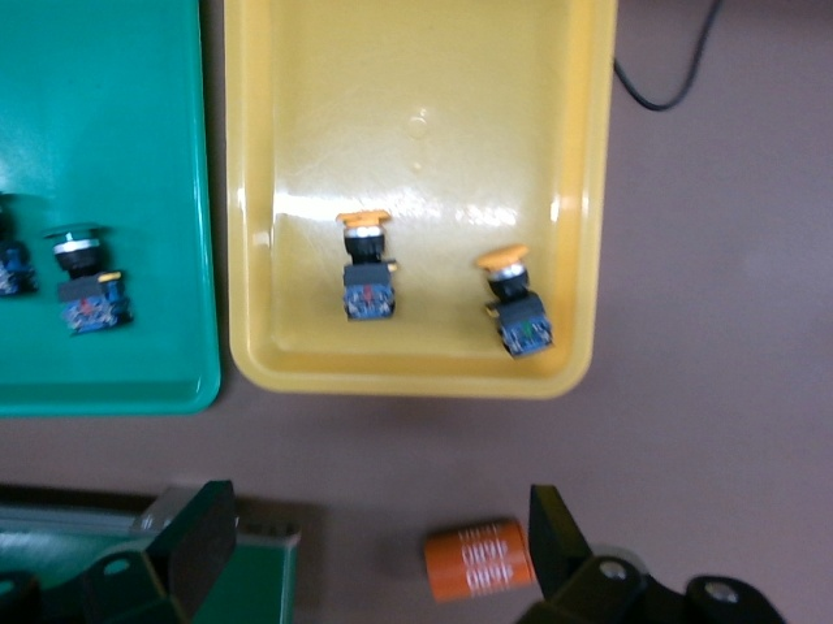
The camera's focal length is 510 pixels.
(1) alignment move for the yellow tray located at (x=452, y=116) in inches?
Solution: 1.5 inches right and 7.1 inches up
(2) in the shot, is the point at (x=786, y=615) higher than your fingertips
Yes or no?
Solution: no
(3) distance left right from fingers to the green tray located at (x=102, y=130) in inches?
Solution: 8.8 inches left
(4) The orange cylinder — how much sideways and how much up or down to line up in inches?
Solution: 2.3 inches right and 6.0 inches down
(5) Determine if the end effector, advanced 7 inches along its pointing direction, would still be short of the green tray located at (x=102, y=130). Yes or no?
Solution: yes
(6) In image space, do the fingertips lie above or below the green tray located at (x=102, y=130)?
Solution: below
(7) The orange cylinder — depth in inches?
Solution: 15.1 inches
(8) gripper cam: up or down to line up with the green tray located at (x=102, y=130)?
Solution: up
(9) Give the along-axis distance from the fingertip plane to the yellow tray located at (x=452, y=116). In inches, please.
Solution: 9.1 inches
